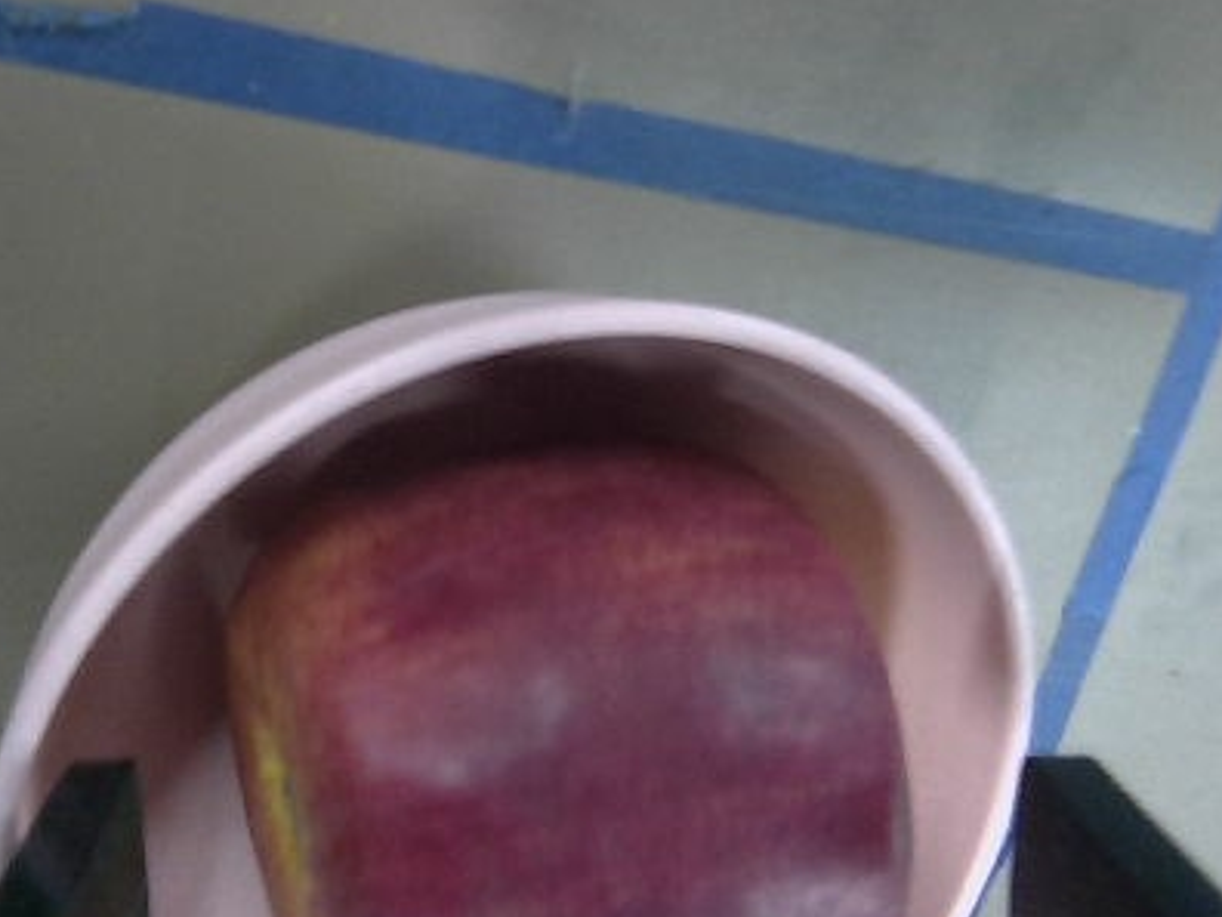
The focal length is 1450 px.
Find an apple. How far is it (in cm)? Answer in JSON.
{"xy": [572, 751], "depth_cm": 13.9}
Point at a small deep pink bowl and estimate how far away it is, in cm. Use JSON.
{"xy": [970, 674], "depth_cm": 17.1}
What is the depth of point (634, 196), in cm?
19.1
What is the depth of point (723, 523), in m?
0.150
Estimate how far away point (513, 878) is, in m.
0.138
